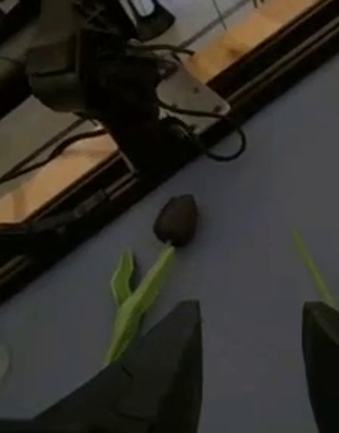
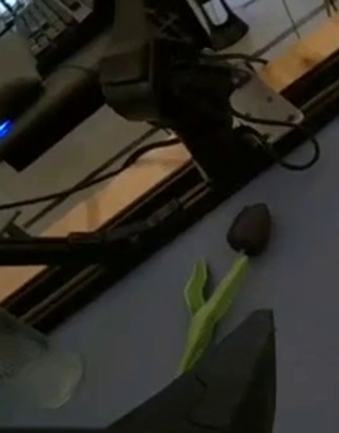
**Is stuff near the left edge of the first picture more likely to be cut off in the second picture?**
no

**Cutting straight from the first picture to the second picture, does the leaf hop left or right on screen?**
right

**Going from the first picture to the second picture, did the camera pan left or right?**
left

